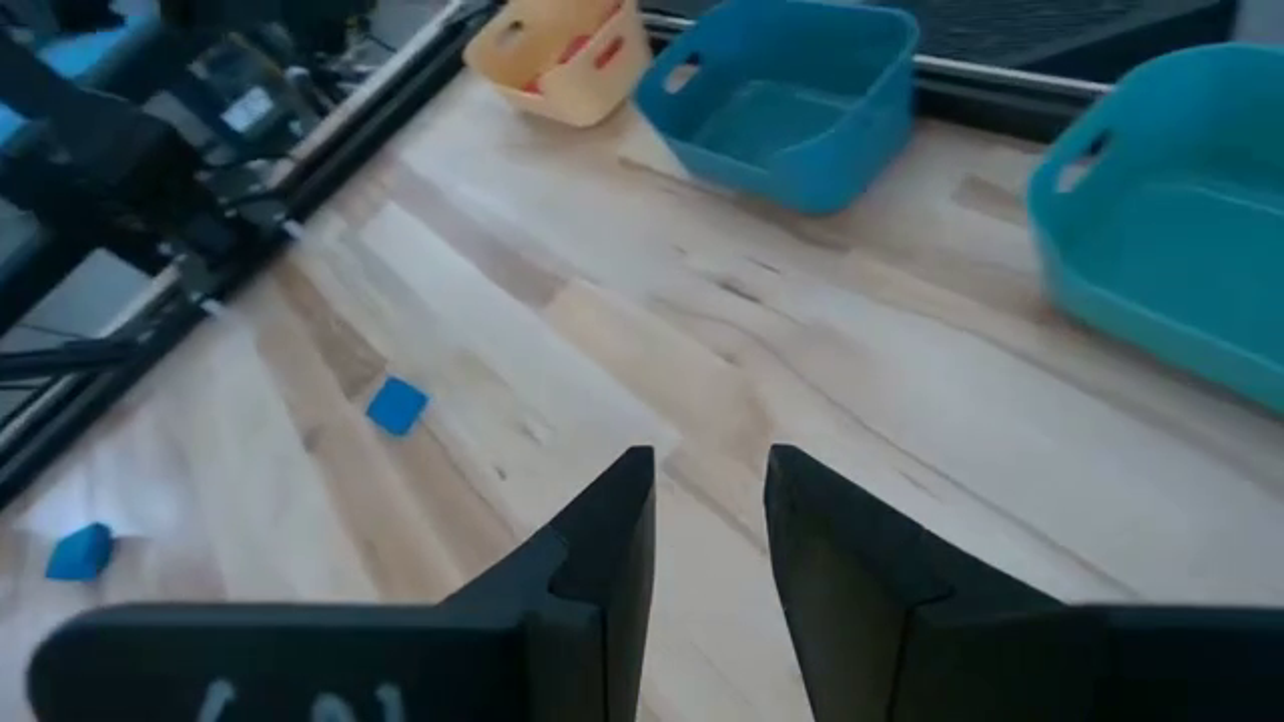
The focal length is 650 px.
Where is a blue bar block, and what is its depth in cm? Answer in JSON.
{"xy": [83, 552], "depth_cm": 47.4}
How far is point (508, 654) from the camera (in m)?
0.034
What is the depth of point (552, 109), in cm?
50.8
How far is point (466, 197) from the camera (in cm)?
54.7
